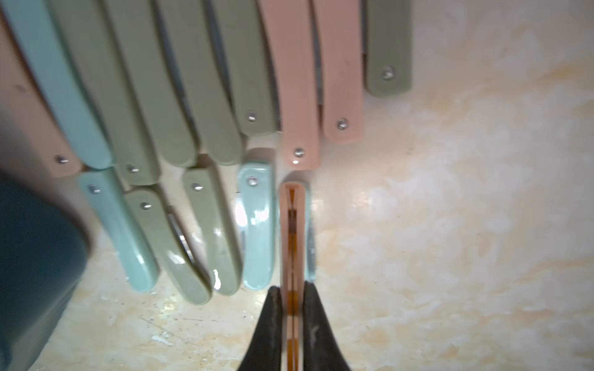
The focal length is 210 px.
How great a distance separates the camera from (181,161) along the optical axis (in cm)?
12.3

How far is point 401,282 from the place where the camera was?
0.166 m

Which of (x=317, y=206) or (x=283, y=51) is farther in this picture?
(x=317, y=206)

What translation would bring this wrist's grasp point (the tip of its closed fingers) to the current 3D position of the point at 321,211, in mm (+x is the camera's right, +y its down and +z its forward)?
(19, -32, 48)

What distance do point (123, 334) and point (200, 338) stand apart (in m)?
0.077

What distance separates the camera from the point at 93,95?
0.377ft

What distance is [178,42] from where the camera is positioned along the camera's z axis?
0.101 meters

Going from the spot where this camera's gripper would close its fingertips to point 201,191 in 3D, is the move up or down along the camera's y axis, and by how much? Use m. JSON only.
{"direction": "up", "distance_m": 0.046}

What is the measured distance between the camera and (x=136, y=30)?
0.336 ft

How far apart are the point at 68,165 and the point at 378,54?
0.619ft

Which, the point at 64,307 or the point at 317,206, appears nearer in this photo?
the point at 317,206

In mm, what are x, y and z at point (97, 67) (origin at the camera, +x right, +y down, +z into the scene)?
(-103, -57, 109)

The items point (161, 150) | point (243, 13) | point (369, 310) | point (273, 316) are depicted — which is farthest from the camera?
point (369, 310)

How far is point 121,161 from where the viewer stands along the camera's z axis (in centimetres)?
12.7

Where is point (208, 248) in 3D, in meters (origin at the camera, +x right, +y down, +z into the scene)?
(-0.060, 0.044, 0.150)

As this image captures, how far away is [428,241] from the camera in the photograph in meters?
0.149

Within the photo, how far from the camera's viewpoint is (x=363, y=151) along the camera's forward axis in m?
0.126

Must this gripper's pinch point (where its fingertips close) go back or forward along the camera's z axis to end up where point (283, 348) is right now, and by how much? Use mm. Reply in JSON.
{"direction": "back", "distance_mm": 19}

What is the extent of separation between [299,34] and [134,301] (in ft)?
0.787

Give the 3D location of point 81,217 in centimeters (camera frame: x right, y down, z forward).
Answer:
(-15.6, 2.4, 15.4)

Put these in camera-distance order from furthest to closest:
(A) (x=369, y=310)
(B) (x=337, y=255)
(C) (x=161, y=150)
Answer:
(A) (x=369, y=310) > (B) (x=337, y=255) > (C) (x=161, y=150)

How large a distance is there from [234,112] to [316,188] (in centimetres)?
6.6

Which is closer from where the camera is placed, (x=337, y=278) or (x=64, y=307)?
(x=337, y=278)

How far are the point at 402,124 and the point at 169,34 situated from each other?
12.9 centimetres

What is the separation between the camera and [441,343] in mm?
195

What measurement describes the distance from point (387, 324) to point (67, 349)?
1.097 ft

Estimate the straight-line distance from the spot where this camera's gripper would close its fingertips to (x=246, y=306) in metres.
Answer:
0.119
